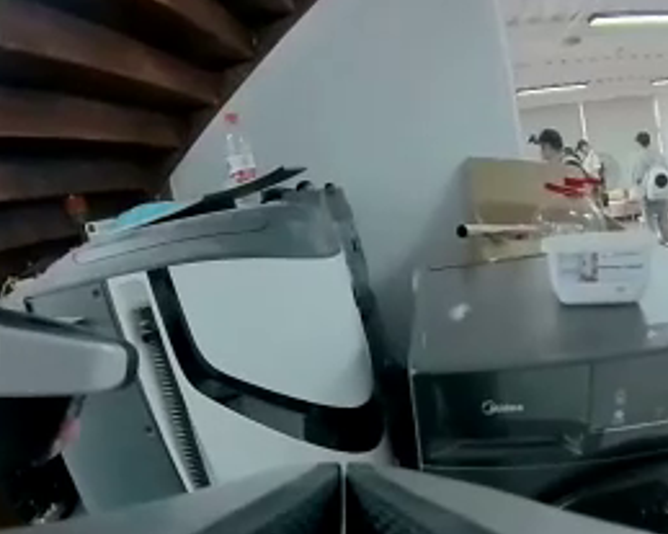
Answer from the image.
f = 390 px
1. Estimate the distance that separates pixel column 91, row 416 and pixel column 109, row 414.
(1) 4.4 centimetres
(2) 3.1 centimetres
(1)
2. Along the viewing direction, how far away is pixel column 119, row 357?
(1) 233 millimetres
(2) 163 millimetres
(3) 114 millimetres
(2)
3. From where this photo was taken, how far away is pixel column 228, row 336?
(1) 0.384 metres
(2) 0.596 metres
(2)
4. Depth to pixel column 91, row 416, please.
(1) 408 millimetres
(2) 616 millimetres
(2)
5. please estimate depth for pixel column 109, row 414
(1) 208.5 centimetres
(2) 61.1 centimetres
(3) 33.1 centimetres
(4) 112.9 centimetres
(2)
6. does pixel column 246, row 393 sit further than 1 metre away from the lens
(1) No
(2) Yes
(1)
